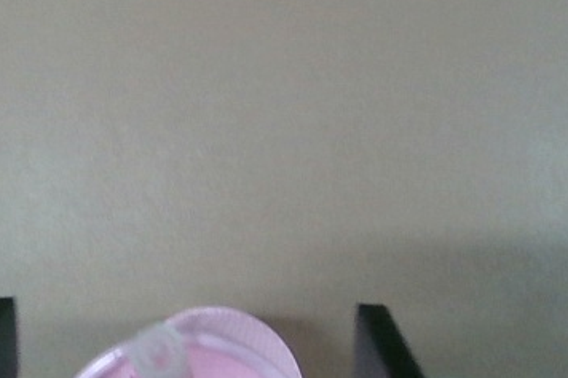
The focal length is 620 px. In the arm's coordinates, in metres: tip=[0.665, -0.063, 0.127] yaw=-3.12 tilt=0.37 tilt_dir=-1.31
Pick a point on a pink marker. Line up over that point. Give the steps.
Pink marker: pixel (158, 358)
Spot straight below the gripper: (201, 334)
Offset right in the image ≈ -0.011 m
Offset up in the image ≈ -0.006 m
Image right, in the arm's axes = (cos(yaw), sin(yaw)) = (cos(-3.12), sin(-3.12)) = (-1.000, -0.022)
Image up, in the arm's axes = (-sin(yaw), cos(yaw)) = (0.022, -1.000)
Move = offset right × image right + offset up × image up = -0.011 × (-1.000, -0.022) + (-0.006) × (0.022, -1.000) = (0.011, 0.006) m
New position = tip + move = (0.665, -0.063) + (0.011, 0.006) = (0.676, -0.057) m
Distance to move = √(0.011² + 0.006²) = 0.013 m
Already lined up (within 0.02 m)? 0.013 < 0.02, so yes
